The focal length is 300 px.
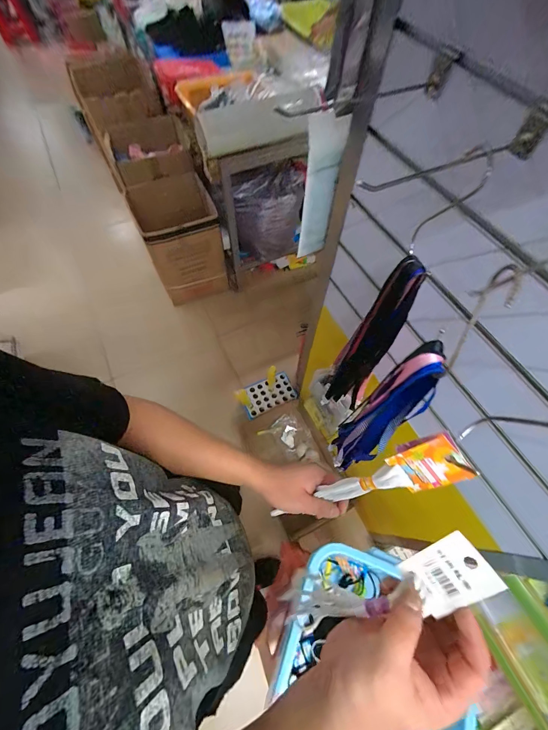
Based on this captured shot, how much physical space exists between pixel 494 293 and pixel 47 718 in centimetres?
50.3

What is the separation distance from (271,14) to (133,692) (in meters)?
2.160

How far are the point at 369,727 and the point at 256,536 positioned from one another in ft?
3.751

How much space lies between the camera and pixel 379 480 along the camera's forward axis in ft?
0.977

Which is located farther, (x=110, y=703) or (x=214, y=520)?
(x=214, y=520)

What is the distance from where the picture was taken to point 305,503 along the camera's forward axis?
389mm

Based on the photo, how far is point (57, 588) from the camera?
17.4 centimetres

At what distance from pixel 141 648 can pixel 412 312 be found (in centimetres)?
56.4

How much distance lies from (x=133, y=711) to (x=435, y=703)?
19.6 centimetres

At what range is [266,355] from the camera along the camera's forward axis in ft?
5.623

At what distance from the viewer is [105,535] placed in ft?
0.705

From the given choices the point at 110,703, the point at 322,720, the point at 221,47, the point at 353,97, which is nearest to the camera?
the point at 110,703

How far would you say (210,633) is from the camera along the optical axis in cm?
29.3

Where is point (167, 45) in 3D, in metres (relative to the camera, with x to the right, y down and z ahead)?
(-0.469, -1.412, 1.311)

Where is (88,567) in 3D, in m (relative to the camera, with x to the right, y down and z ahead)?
(-0.123, 0.135, 0.197)

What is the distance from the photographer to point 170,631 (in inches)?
9.42

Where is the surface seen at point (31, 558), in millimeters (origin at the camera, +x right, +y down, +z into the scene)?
(-138, 110, 168)

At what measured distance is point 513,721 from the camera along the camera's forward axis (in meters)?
0.886

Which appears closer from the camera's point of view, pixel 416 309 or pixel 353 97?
pixel 353 97

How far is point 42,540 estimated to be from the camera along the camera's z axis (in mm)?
177

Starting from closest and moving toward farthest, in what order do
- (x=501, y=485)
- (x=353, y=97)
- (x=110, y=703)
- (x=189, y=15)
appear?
(x=110, y=703), (x=353, y=97), (x=501, y=485), (x=189, y=15)

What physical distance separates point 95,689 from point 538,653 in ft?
3.339

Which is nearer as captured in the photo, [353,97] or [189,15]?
[353,97]
